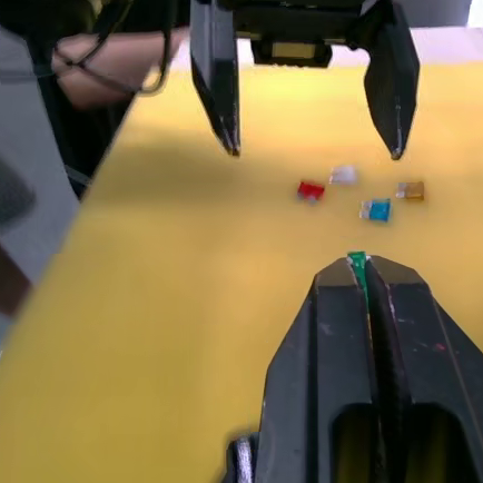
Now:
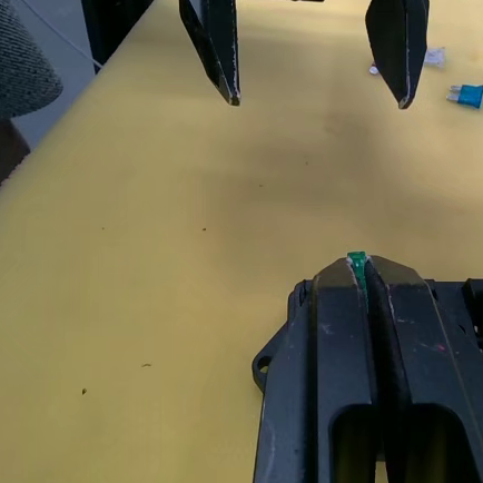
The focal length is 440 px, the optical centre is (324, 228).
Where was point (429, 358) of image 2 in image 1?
on the gripper
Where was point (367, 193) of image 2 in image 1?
hidden
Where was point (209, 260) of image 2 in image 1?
[172, 412]
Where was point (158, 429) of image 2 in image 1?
out of view
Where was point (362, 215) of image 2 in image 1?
hidden
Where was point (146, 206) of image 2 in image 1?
[116, 367]
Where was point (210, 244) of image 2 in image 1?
[172, 396]
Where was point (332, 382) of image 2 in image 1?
on the gripper
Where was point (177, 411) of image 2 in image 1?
out of view
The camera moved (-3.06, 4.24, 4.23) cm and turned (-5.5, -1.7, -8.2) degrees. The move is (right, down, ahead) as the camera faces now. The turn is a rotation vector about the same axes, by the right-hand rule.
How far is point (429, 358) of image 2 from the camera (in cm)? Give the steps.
In image 1: it moves with the camera, so can't triangulate
Depth ≈ 6.3 cm
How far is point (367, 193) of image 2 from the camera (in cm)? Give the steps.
In image 1: hidden, so can't triangulate
Depth ≈ 19.6 cm
